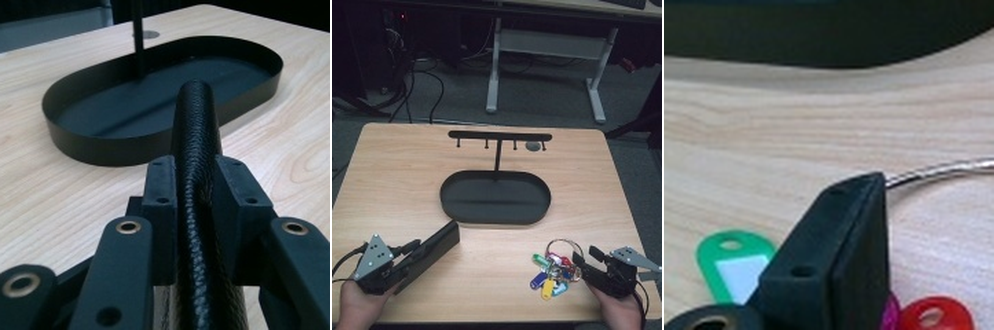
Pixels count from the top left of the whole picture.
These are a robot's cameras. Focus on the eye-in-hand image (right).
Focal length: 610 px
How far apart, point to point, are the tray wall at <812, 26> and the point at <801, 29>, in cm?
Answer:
0.6 centimeters.
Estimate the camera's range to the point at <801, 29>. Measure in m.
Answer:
0.237 meters.
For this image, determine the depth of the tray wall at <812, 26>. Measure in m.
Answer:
0.233 meters.
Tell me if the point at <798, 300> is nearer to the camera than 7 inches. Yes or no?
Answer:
Yes.
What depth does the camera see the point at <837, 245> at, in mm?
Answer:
80 millimeters.
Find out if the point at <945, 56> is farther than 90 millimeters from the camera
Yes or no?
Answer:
Yes.
